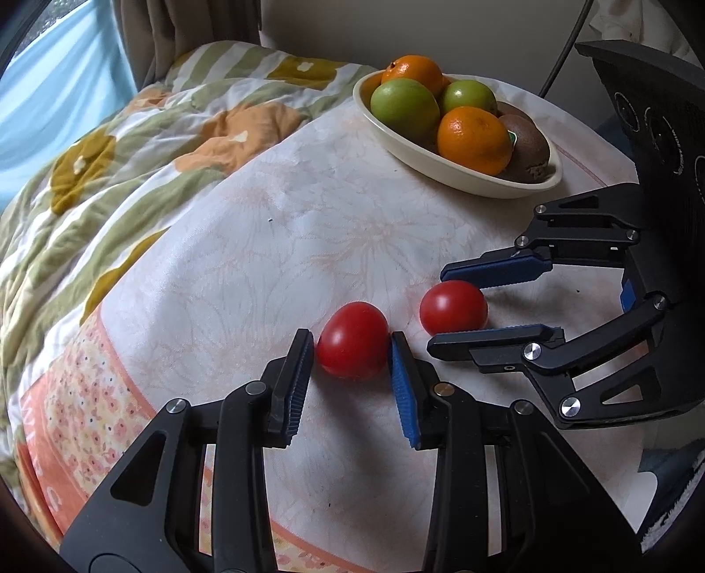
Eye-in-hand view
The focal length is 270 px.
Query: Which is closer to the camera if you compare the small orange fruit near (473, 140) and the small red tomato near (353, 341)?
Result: The small red tomato, I think.
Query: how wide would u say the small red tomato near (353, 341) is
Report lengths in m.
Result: About 0.028 m, judging by the image.
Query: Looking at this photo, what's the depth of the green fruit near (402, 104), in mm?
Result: 164 mm, roughly.
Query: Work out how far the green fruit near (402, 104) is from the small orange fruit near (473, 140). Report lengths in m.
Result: Roughly 0.056 m.
